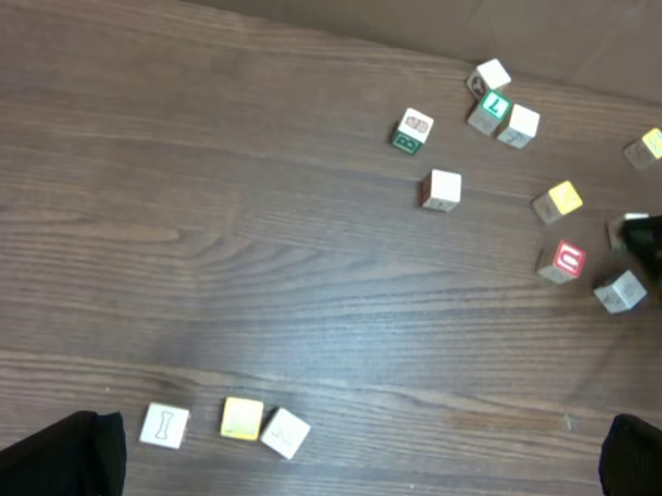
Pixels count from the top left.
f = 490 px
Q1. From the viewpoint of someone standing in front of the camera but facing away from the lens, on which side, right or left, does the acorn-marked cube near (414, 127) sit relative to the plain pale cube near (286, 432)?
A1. right

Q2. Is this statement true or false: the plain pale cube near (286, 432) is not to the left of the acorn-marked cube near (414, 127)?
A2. false

